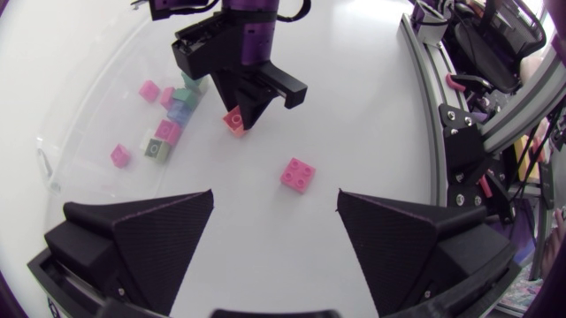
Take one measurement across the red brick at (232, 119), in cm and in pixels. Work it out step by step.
True size ~ 3.8 cm
Opposite edges: (230, 110), (237, 136)
Apparent size = sqrt((237 - 230)**2 + (136 - 110)**2) = 27 px
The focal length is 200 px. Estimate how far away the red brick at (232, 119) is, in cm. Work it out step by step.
Distance from the camera = focal length * true size / apparent size = 200 * 3.8 / 27 = 28.1 cm
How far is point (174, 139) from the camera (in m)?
0.283
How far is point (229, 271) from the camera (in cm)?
20.8
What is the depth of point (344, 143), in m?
0.257
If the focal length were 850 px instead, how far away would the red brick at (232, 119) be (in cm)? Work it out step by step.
Distance from the camera = focal length * true size / apparent size = 850 * 3.8 / 27 = 119.6 cm
